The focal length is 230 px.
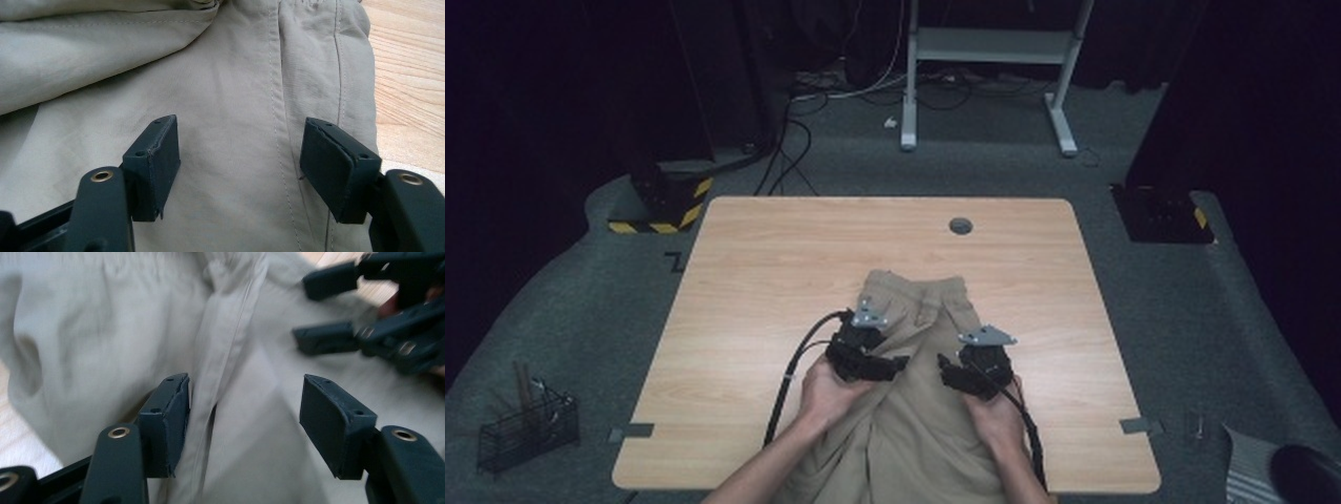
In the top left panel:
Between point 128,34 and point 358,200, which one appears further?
point 128,34

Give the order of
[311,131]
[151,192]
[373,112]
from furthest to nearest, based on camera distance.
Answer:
[373,112]
[311,131]
[151,192]

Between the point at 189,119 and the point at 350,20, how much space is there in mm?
107

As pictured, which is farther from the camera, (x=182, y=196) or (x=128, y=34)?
(x=128, y=34)

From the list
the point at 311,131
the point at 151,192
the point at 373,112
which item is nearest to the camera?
the point at 151,192

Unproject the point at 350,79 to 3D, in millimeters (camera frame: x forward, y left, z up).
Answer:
(108, -61, 22)

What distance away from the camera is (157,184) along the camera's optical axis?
0.067 meters

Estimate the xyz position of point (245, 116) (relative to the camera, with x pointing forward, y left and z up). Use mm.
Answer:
(105, -11, 4)

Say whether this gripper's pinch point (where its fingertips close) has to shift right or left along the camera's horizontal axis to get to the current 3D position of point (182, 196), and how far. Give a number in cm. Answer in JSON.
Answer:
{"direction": "left", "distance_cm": 2.4}

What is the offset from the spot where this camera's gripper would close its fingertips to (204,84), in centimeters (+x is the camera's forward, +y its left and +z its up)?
(0.2, 1.8, 2.7)

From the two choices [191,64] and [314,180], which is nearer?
[314,180]

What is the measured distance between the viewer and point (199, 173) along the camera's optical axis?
0.310 feet

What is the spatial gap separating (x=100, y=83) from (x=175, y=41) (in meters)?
0.044

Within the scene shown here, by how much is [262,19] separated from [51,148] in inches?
5.00

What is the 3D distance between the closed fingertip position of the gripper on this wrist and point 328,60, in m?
0.060

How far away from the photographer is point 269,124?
0.103 meters

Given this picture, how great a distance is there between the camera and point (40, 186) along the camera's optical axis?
92 mm

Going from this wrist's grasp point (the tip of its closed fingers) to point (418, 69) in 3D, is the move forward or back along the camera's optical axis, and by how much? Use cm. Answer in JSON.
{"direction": "forward", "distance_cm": 2.6}

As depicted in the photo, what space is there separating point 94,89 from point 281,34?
0.103 meters

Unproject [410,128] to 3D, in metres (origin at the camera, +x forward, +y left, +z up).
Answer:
(0.119, -0.099, -0.001)

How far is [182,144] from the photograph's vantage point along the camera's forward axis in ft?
0.331

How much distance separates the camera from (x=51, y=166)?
3.75 inches

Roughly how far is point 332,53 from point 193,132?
8.2 centimetres

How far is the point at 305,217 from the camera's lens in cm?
8.5

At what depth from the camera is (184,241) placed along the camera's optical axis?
8.3 centimetres

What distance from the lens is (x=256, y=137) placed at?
0.101 m

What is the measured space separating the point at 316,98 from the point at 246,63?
0.040 metres
